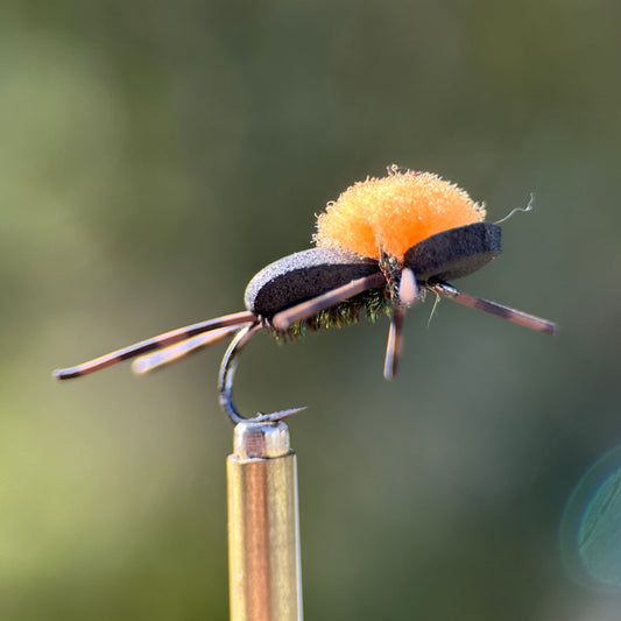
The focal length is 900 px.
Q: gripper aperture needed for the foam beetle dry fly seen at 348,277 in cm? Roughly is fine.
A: A grasp on the foam beetle dry fly seen at 348,277 requires a jaw opening of about 1 cm.
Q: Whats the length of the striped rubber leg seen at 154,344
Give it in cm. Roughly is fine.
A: The overall length of the striped rubber leg seen at 154,344 works out to 1 cm.
